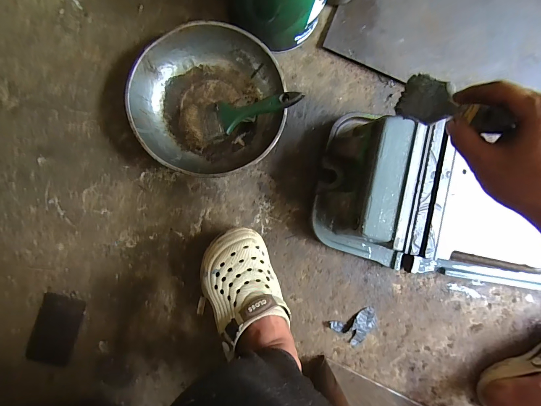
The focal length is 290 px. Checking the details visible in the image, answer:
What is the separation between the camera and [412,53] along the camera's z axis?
1.820 ft

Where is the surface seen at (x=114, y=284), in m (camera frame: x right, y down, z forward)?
(-0.275, 0.144, 0.510)

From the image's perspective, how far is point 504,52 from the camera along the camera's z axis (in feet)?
1.846

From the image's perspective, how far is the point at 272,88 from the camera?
0.499 metres

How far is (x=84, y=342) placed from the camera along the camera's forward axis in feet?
1.683

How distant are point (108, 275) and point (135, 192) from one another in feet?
0.504

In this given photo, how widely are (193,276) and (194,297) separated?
0.037 metres

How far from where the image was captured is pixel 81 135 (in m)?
0.498

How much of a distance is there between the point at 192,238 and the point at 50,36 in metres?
0.424

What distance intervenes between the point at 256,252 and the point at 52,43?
0.501 m

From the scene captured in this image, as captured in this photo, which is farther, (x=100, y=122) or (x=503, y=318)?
(x=503, y=318)

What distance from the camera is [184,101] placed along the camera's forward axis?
0.513 meters

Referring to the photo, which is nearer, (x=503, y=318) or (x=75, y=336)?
(x=75, y=336)

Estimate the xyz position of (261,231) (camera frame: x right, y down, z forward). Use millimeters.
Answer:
(-16, 52, 523)

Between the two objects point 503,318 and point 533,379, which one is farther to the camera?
point 503,318

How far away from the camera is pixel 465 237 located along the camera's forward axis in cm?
59.1

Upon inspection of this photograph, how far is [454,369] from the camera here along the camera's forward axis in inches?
21.86

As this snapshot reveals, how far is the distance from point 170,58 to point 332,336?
0.574 m

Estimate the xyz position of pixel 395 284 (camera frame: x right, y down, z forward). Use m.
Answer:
(0.237, 0.154, 0.547)

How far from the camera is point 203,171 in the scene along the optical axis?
484 mm

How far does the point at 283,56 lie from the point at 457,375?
69.1cm
